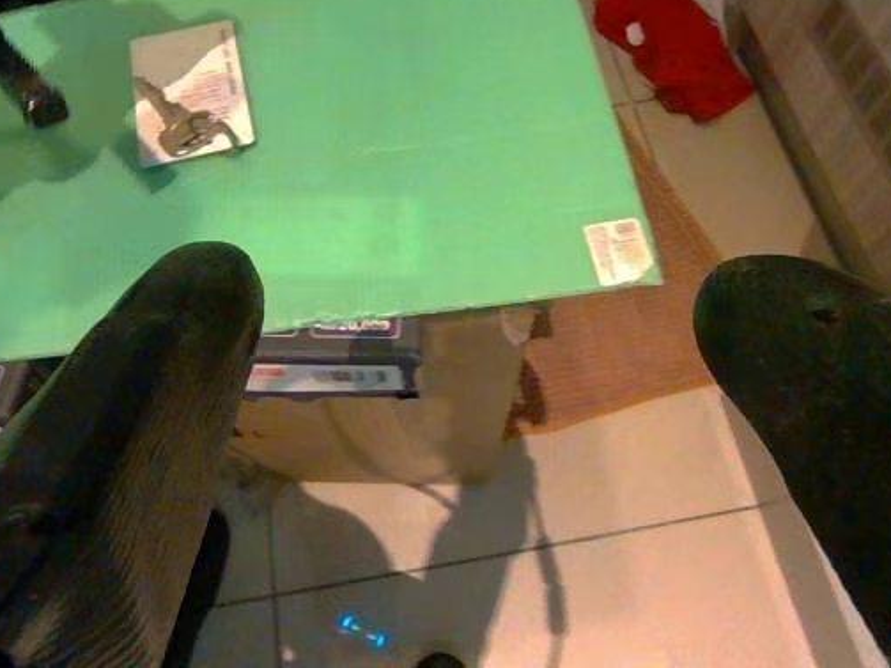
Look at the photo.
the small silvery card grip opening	2.0 inches
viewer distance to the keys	12.7 inches
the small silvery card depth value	13.1 inches
